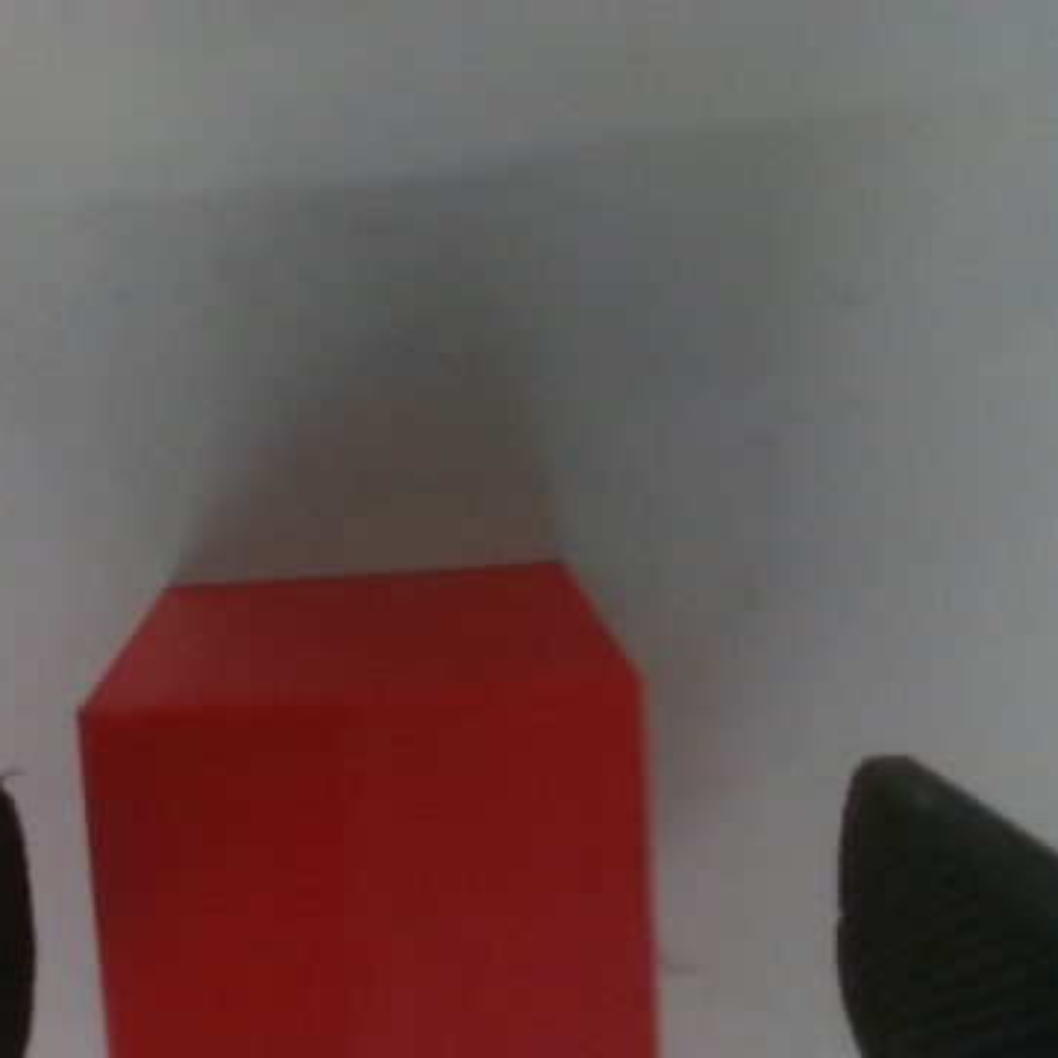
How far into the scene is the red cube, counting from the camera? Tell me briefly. About 12.1cm from the camera.
